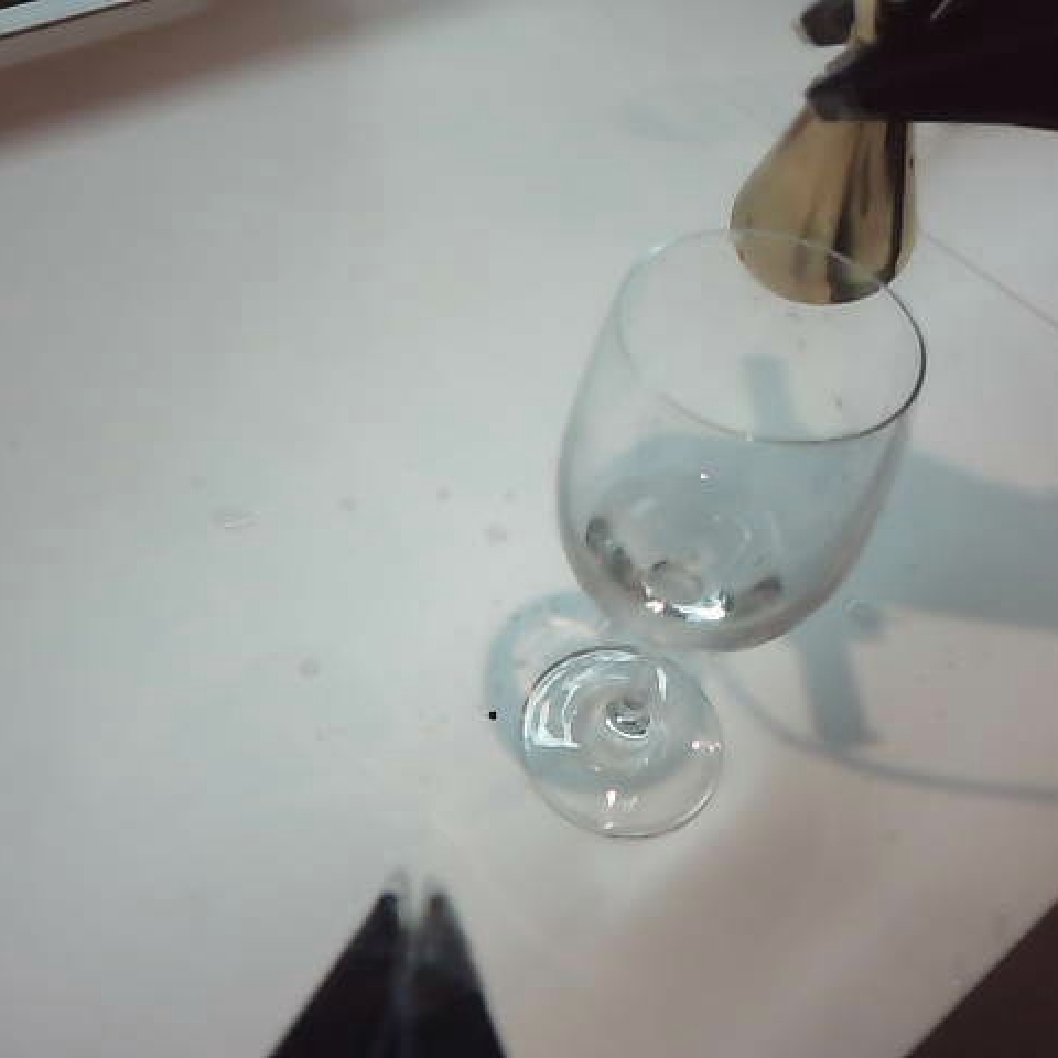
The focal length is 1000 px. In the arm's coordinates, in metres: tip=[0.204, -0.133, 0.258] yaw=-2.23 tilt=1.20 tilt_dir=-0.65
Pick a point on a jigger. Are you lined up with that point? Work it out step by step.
Jigger: at (825, 210)
Going straight down, the gripper lands: below the picture
Offset right in the picture ~ 0.085 m
Offset up in the picture ~ 0.194 m
Picture right, in the arm's axes = (cos(yaw), sin(yaw)) = (cos(-2.23), sin(-2.23)) = (-0.612, -0.790)
Picture up, in the arm's axes = (-sin(yaw), cos(yaw)) = (0.790, -0.612)
Move = offset right * picture right + offset up * picture up = 0.085 * (-0.612, -0.790) + 0.194 * (0.790, -0.612) = (0.101, -0.186) m
Goal = tip + move = (0.204, -0.133) + (0.101, -0.186) = (0.305, -0.319) m
Length of the move = sqrt(0.101**2 + (-0.186)**2) = 0.212 m
Lined up (within 0.02 m)? 0.212 >= 0.02, so no
